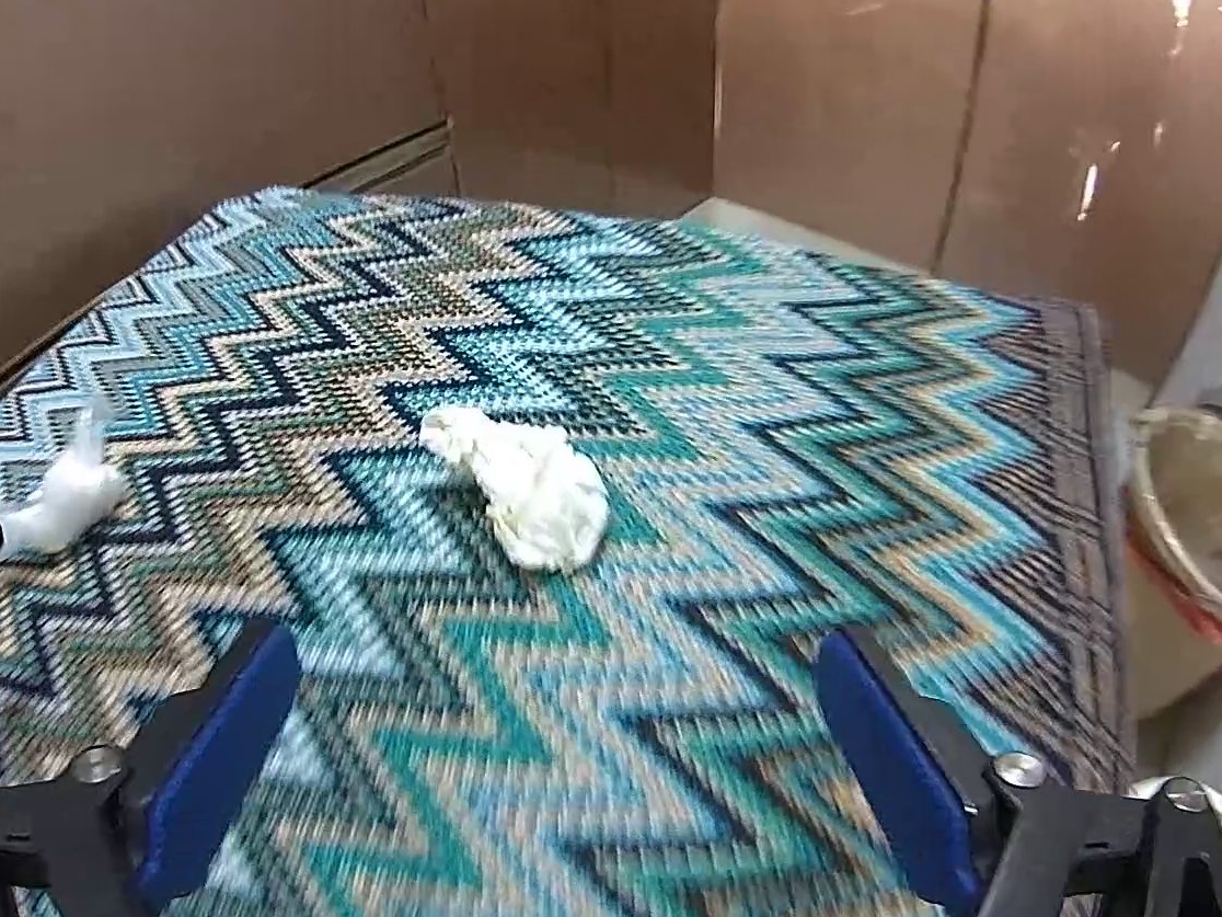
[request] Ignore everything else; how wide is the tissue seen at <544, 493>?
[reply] 34 millimetres.
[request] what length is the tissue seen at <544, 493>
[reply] 69 millimetres.
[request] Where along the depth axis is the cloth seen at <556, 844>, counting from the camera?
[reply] 163 millimetres.
